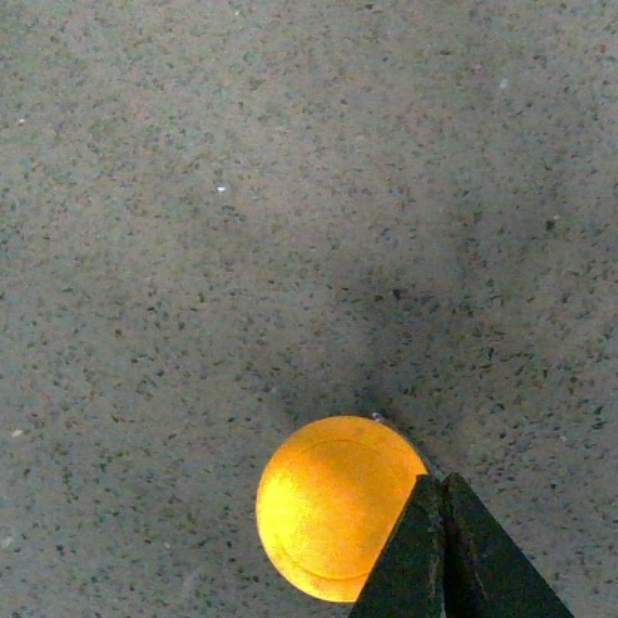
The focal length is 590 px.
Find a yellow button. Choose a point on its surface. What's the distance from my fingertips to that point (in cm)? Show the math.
Where the fingertips would meet: pixel (438, 492), depth ≈ 10.0 cm
Yellow button: pixel (337, 482), depth ≈ 12.2 cm
Forward = object depth − fingertip depth = 12.2 − 10.0 = 2.2 cm
Right of the fingertips ≈ -1.9 cm
Down from the fingertips ≈ 0.3 cm
Total distance = √(forward² + right² + down²) = √(2.2² + (-1.9)² + 0.3²) = 2.9 cm
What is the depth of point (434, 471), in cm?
18.4
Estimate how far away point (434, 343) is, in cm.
19.4
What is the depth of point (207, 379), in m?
0.21
